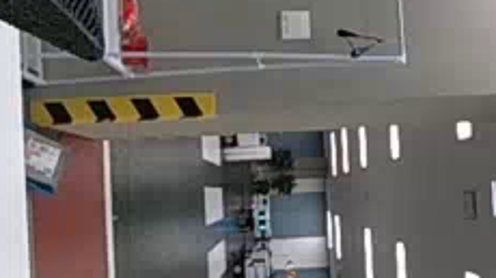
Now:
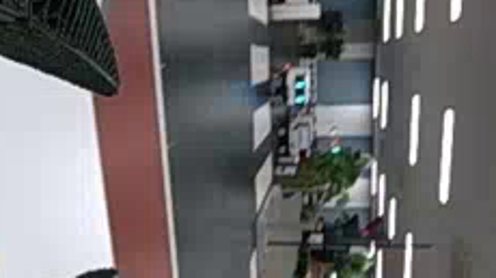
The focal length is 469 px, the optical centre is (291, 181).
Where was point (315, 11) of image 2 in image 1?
[266, 152]
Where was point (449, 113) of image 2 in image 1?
[400, 246]
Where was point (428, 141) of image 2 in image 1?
[383, 273]
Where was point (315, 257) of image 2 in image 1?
out of view
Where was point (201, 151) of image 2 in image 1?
out of view
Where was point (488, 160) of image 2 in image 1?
out of view
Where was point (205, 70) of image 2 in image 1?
[159, 216]
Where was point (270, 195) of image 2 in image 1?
out of view
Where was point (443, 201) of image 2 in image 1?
out of view
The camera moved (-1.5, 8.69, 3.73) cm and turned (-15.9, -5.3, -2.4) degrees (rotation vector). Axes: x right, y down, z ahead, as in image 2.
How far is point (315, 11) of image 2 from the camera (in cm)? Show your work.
Match in image 1: (266, 152)
Lens distortion: small
Corrected for the turn = (266, 152) rotated by (15.9, 5.3, 2.4) degrees = (314, 15)
Parallax in y = 15 - 11 = 4 px, too small to triangulate
Depth by eye ≈ 868.6 cm
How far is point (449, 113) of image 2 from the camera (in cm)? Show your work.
Match in image 1: (400, 246)
Lens distortion: small
Corrected for the turn = (400, 246) rotated by (15.9, 5.3, 2.4) degrees = (447, 121)
Parallax in y = 121 - 113 = 8 px, too small to triangulate
Depth by eye ≈ 612.9 cm
